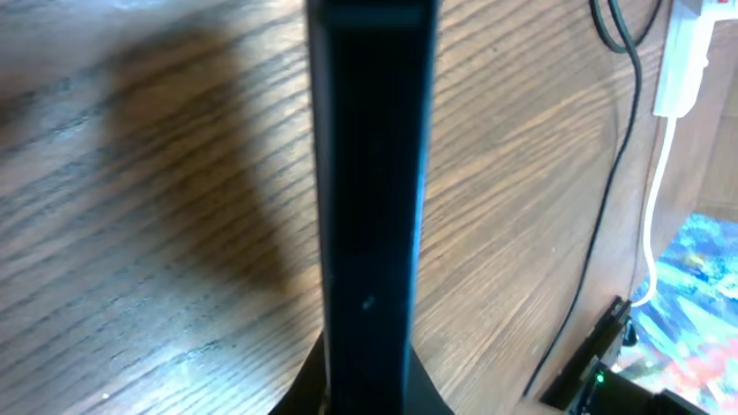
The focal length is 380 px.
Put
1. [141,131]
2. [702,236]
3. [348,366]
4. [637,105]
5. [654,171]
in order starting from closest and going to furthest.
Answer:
[348,366]
[141,131]
[637,105]
[654,171]
[702,236]

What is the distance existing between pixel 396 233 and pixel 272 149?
0.103 m

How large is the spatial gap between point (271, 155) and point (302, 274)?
5.6 centimetres

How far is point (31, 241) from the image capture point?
10.3 centimetres

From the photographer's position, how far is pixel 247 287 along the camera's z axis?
0.151m

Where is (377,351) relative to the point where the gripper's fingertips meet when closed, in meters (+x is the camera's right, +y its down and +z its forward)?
(0.002, -0.011, -0.036)

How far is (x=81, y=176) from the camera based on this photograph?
0.106 m

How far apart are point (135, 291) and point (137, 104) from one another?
6.1cm

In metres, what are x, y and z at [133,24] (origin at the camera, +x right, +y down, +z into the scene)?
(-0.067, -0.052, 0.104)

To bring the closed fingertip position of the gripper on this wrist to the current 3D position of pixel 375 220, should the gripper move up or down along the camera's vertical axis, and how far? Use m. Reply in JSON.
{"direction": "up", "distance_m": 0.032}

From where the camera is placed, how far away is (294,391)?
0.060m

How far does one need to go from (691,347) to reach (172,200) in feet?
3.925

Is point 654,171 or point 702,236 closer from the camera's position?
point 654,171

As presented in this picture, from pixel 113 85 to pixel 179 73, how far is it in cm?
1.8

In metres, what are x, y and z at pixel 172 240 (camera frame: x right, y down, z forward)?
(-0.067, 0.011, 0.127)

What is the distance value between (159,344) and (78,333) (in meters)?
0.025

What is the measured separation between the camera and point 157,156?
11.7 centimetres

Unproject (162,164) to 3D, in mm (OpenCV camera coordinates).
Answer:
(-66, -14, 119)

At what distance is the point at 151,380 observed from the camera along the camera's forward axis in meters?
0.136

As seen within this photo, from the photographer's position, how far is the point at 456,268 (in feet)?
0.812

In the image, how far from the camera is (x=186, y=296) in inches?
5.36

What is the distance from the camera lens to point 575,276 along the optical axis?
0.409 meters

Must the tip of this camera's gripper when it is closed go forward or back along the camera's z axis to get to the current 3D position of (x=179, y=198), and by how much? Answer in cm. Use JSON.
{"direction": "forward", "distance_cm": 3.0}

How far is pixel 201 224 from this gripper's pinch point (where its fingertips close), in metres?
0.075

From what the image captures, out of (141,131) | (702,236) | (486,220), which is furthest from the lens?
(702,236)

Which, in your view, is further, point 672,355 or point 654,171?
point 672,355

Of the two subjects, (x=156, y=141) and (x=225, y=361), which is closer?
(x=156, y=141)
